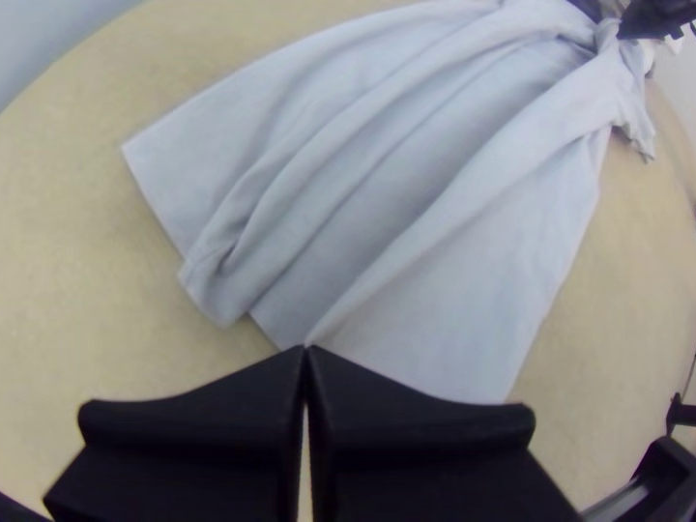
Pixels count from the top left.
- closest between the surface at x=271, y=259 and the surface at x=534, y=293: the surface at x=271, y=259
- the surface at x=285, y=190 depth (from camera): 17.3 centimetres
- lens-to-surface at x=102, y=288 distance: 15.5 centimetres
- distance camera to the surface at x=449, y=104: 20.6 centimetres
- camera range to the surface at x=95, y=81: 17.4 centimetres
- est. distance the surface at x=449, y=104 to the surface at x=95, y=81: 26.6 centimetres
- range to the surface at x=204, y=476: 3.5 centimetres
